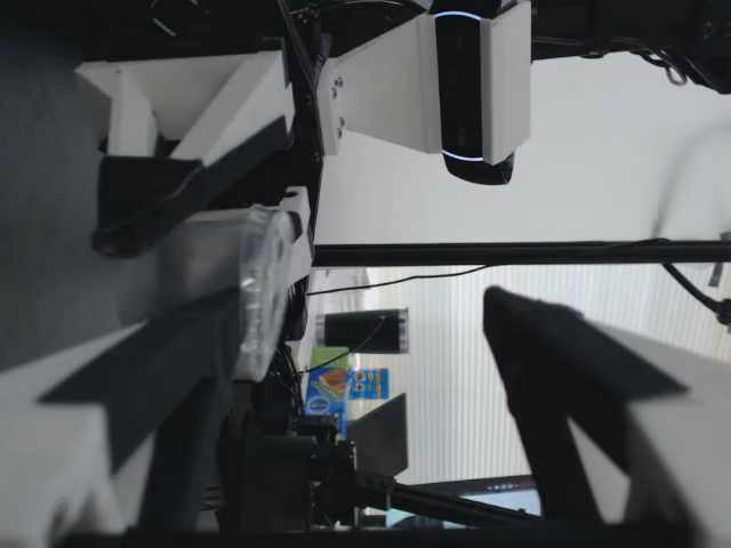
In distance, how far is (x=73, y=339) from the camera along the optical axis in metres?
0.43

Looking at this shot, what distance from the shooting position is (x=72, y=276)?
43.0 centimetres
